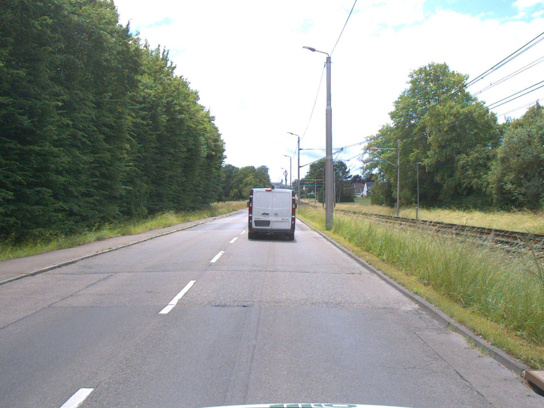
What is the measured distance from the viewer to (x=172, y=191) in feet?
160

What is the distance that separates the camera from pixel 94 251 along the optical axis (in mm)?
17274

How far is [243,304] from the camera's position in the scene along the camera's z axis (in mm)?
8380

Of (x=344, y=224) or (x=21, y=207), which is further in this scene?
(x=344, y=224)

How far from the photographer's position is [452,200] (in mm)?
63205

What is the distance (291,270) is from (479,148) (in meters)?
49.0

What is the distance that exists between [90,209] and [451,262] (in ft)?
72.1

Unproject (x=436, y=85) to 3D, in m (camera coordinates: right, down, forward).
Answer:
(22.14, -15.24, 73.57)

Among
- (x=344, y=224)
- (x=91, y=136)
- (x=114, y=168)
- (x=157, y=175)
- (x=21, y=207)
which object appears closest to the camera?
(x=21, y=207)

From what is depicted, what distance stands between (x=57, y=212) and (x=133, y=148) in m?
12.7

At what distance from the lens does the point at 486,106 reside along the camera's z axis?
58.8 meters

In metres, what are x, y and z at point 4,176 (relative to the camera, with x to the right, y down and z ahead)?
(-9.20, -0.89, 19.07)

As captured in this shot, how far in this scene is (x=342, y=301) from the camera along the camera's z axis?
8602 millimetres

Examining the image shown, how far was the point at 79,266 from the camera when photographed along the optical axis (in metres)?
13.7

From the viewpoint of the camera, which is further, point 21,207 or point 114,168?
point 114,168

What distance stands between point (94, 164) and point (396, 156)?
5277 cm

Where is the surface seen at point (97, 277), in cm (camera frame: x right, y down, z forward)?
(-355, 143, 1128)

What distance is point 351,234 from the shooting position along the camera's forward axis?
20.4m

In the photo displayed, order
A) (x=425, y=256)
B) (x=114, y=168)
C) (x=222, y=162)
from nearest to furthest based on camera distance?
(x=425, y=256) < (x=114, y=168) < (x=222, y=162)

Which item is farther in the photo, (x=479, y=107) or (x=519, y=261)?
(x=479, y=107)

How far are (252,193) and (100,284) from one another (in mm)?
10659

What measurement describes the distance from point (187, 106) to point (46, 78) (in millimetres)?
30580

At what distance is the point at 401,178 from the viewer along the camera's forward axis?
7392cm
